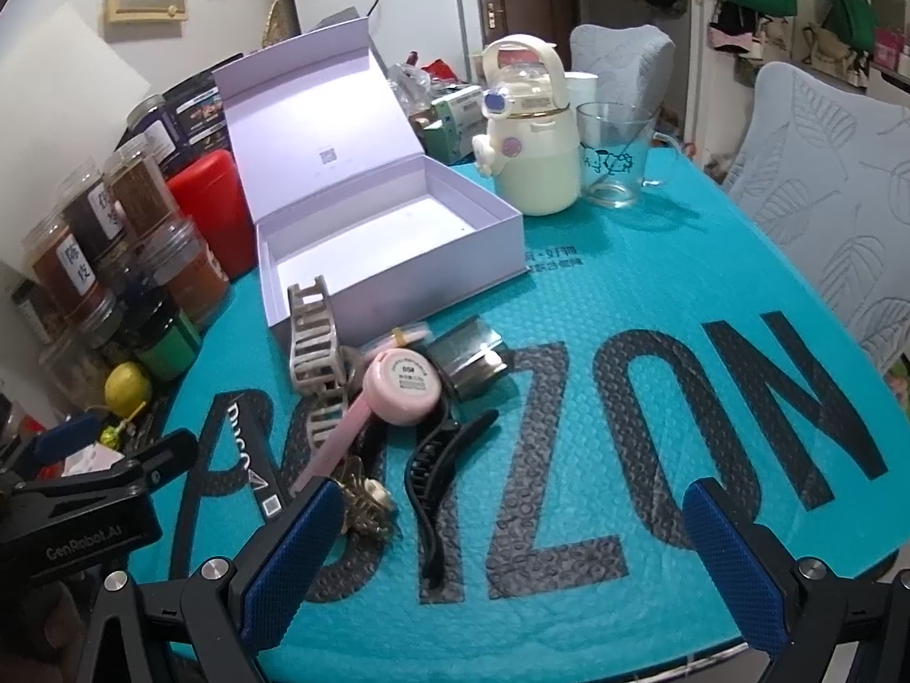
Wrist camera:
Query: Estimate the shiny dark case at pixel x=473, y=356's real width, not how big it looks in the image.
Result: 4.5 centimeters
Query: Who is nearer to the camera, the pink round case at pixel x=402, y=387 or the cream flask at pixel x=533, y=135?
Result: the pink round case
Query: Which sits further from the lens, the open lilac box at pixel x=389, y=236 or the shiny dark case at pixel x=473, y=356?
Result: the open lilac box
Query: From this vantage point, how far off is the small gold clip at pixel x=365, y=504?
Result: 20.2 centimeters
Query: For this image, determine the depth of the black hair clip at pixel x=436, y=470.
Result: 22.1 centimeters
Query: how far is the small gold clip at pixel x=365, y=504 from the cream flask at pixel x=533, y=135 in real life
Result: 34.1 centimeters
